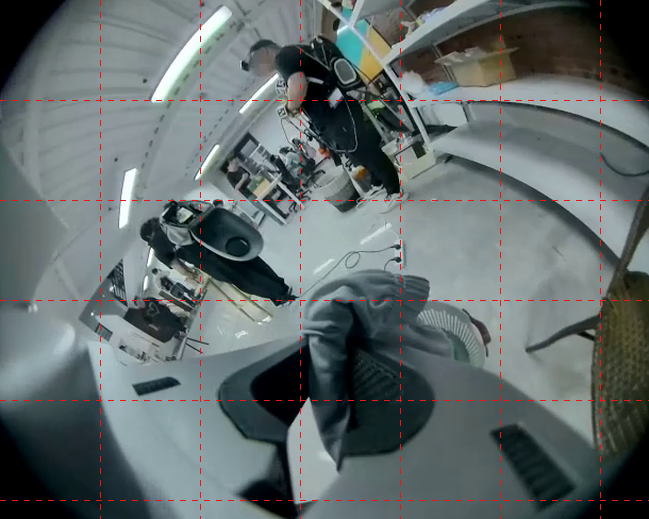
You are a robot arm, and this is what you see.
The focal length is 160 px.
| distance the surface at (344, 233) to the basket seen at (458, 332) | 1.290 m |
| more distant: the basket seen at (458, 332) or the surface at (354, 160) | the surface at (354, 160) |
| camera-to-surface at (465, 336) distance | 0.351 m |
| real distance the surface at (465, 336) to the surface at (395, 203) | 1.147 m |
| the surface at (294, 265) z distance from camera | 1.863 m |
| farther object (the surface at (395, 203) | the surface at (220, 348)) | the surface at (220, 348) |
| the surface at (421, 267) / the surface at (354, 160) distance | 0.883 m |
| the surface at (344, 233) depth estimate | 1.558 m |
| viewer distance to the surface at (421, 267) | 0.815 m |
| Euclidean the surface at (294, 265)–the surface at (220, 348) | 1.618 m |
